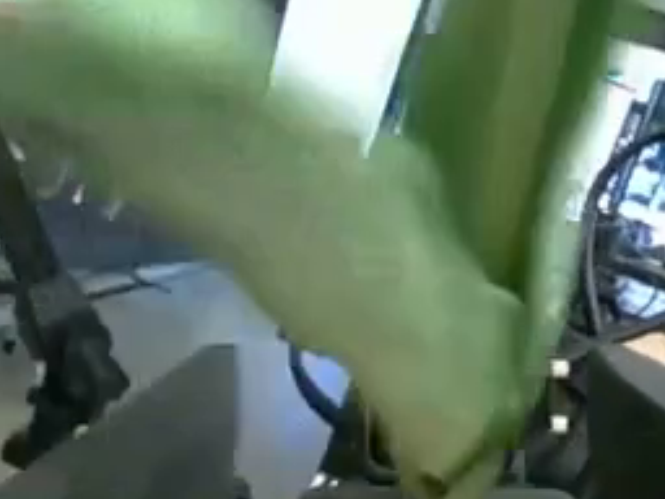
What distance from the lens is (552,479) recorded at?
0.989 ft

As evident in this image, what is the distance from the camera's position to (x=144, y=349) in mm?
3177

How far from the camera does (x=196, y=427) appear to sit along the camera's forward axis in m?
0.084

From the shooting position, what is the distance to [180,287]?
402.0 cm

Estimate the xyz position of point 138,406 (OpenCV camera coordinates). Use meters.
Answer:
(-0.019, 0.016, 0.086)

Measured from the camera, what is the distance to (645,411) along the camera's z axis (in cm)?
8.8

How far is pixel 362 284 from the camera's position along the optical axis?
129mm

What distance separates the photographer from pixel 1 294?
2.996 meters

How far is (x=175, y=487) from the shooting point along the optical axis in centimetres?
7.7

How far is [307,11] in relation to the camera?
4.078m
